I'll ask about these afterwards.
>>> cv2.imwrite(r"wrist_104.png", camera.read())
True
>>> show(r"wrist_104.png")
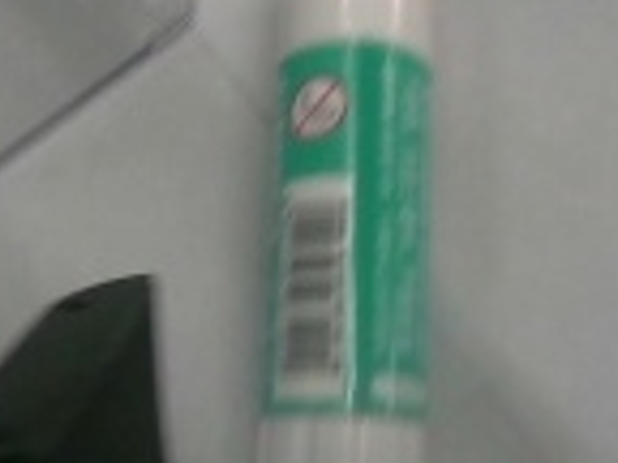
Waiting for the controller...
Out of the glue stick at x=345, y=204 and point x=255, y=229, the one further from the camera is point x=255, y=229.
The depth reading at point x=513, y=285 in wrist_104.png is 15.7 cm.
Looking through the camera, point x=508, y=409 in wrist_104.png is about 15.1 cm away.
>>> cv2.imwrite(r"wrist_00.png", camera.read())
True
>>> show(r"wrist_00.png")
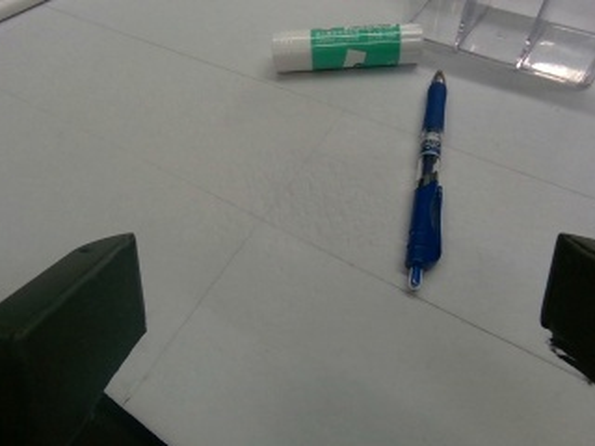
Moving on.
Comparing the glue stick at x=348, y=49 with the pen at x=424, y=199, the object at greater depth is the glue stick.
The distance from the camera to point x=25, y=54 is 32.6 cm.
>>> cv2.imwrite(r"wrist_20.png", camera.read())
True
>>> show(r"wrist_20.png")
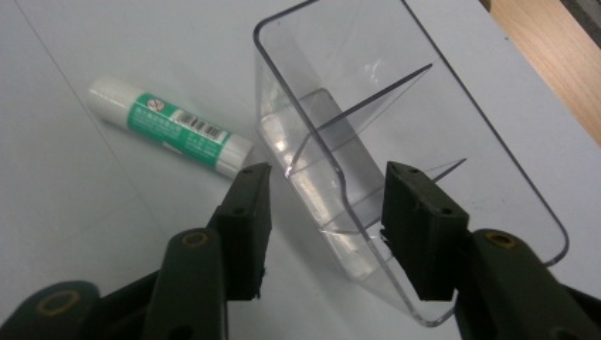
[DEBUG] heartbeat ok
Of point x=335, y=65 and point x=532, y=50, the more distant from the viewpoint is point x=532, y=50.
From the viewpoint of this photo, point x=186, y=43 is 21.2 cm away.
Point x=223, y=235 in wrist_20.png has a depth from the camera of 7.3 cm.
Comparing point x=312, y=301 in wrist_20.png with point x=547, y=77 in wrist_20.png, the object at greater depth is point x=547, y=77 in wrist_20.png.
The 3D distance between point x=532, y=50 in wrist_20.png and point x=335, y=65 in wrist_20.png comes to 19.2 cm.
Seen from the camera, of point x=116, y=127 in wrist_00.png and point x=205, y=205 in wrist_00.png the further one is point x=116, y=127 in wrist_00.png.
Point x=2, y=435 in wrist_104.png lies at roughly 6.9 cm from the camera.
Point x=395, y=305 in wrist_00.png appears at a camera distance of 18.8 cm.
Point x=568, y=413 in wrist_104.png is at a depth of 15.0 cm.
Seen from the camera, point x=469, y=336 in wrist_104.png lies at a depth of 15.5 cm.
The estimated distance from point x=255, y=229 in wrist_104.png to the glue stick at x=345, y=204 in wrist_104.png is 2.9 cm.
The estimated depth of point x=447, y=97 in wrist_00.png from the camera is 25.3 cm.
